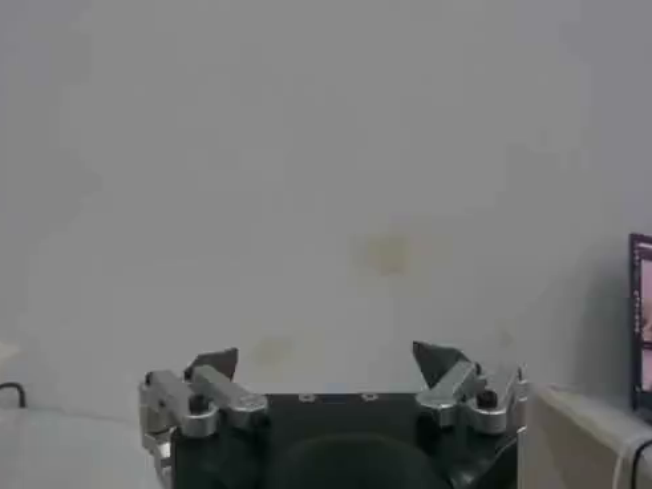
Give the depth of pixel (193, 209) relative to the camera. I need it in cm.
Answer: 62.2 centimeters.
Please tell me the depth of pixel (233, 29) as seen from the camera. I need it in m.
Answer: About 0.612 meters from the camera.
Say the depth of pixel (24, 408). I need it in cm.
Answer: Roughly 61.1 centimeters from the viewpoint.
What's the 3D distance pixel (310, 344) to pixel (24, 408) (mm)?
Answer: Somewhere around 433 millimeters.
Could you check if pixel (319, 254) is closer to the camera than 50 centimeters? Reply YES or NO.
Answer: NO
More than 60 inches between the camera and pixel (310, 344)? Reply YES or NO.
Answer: NO
